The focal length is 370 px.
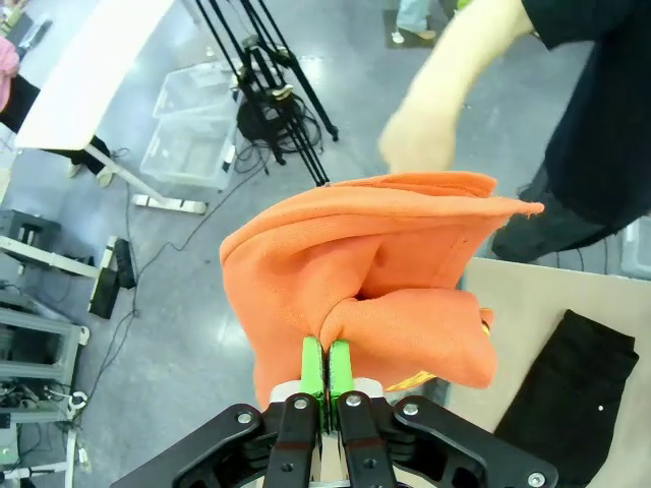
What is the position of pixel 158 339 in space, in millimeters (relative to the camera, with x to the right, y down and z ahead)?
(-846, 476, 1706)

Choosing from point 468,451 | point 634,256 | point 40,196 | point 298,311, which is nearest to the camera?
point 468,451

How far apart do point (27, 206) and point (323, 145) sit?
8.011 ft

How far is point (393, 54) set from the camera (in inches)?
74.92

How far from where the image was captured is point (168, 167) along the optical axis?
1950mm

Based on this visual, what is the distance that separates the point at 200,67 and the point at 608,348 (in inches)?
92.89

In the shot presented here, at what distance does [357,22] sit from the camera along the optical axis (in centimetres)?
203.0

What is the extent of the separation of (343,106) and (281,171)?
48.5 cm

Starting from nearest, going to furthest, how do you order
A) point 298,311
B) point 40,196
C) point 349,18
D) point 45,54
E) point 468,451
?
point 468,451
point 298,311
point 349,18
point 40,196
point 45,54

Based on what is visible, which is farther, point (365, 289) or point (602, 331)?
point (602, 331)

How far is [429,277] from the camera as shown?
6.44 inches

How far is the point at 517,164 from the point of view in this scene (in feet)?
5.188

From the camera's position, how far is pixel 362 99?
6.064ft

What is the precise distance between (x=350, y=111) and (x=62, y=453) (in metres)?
2.699

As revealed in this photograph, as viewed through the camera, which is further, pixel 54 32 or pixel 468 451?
pixel 54 32

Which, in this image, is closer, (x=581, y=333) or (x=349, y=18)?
(x=581, y=333)

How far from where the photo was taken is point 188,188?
191.4cm

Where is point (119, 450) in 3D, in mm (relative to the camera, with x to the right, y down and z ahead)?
(-1126, 1129, 1580)

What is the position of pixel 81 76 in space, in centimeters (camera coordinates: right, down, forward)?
(-97.2, -67.8, 113.9)

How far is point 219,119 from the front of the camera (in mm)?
1836

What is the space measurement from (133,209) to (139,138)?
542 millimetres

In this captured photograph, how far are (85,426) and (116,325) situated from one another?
2.241ft

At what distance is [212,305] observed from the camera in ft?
5.556
